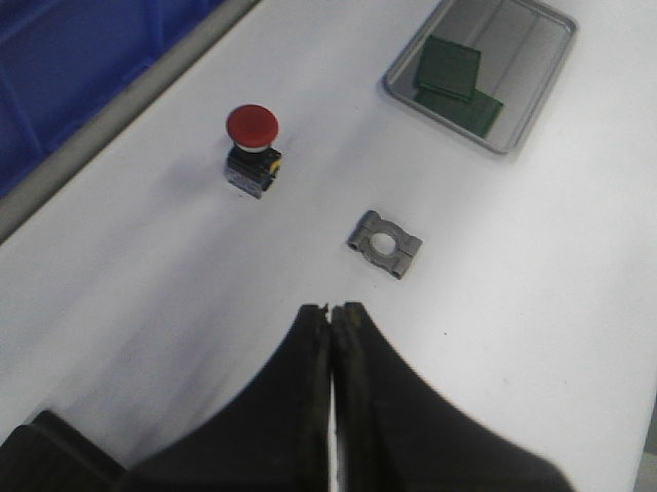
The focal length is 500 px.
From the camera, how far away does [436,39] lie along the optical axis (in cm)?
51.6

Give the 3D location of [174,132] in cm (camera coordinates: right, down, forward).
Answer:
(-12.7, -7.6, 41.7)

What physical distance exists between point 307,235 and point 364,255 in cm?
4.9

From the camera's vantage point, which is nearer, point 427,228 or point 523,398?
point 523,398

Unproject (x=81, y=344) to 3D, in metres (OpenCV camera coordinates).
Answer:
(-0.164, 0.079, 0.338)

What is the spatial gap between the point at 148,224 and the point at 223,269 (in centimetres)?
6.6

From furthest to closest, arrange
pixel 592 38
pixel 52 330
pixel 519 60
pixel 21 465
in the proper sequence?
1. pixel 592 38
2. pixel 519 60
3. pixel 52 330
4. pixel 21 465

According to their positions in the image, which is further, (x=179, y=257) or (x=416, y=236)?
(x=416, y=236)

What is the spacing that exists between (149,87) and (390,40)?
9.49 inches

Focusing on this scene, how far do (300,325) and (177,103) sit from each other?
371mm

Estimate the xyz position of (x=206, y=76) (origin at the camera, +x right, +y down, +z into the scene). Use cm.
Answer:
(-10.7, -13.1, 44.6)

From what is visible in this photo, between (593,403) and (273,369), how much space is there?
0.383 meters

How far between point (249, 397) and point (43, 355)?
315 millimetres

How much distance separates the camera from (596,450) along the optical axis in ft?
1.213

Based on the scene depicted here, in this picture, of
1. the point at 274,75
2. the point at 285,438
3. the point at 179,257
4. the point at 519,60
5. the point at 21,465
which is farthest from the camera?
the point at 519,60

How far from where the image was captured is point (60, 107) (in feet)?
1.138

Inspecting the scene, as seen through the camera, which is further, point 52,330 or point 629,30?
point 629,30

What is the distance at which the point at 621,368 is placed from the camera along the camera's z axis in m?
0.401

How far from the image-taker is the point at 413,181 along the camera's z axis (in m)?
0.445

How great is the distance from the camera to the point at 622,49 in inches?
22.68

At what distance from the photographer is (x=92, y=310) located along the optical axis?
34.8 cm

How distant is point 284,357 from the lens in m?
0.088

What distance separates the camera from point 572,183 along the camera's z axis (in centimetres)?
47.9
